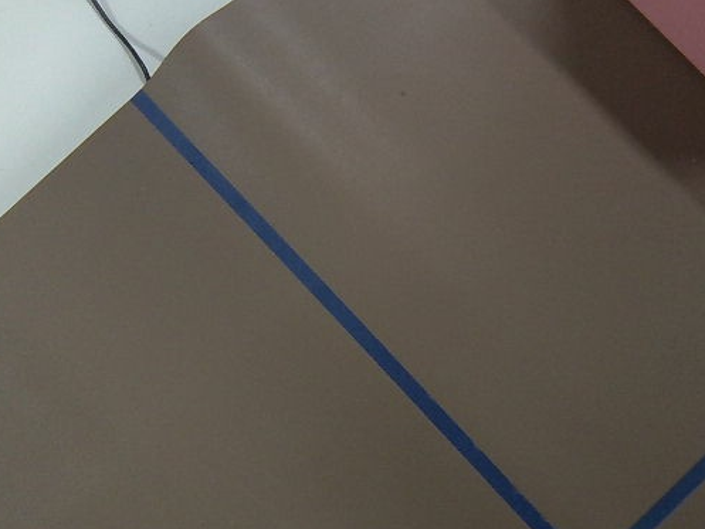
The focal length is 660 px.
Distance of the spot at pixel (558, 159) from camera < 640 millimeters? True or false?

True

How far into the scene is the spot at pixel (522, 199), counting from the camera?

Approximately 395 millimeters

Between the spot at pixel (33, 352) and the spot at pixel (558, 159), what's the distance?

Approximately 342 millimeters

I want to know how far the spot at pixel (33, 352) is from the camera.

Approximately 416 millimeters

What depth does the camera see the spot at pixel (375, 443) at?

Approximately 395 millimeters

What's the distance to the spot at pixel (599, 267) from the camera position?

Approximately 389 millimeters

